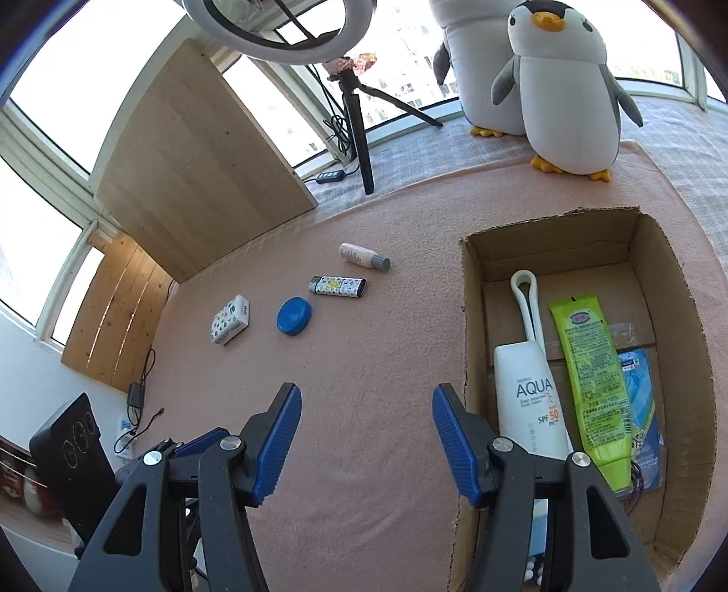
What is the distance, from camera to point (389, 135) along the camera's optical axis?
0.452 meters

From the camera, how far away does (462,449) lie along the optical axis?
0.250 feet

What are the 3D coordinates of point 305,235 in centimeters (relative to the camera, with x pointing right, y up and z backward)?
(-9.7, 13.1, -43.9)

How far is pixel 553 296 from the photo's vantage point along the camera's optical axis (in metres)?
0.198

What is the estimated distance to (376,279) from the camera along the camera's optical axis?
31.6 centimetres

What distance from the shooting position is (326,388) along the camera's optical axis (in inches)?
11.24

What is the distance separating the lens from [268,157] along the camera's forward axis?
0.394 meters

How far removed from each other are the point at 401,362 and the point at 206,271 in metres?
0.601

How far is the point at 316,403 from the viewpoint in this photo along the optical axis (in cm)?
28.3

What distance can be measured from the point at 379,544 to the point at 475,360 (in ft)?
0.583

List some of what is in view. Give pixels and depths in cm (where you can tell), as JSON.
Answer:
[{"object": "green tube", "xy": [592, 383], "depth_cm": 14.2}, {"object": "blue packet", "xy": [642, 387]}, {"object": "cardboard box", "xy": [473, 292]}, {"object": "white AQUA sunscreen tube", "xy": [530, 405], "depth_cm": 14.2}]

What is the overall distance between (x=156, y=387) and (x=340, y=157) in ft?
2.206

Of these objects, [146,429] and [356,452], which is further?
[146,429]

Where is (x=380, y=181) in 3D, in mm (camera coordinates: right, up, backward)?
(24, 213, -409)

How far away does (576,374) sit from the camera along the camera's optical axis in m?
0.153

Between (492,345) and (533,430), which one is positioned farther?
(492,345)

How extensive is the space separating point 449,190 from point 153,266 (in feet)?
2.939

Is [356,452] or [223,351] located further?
[223,351]
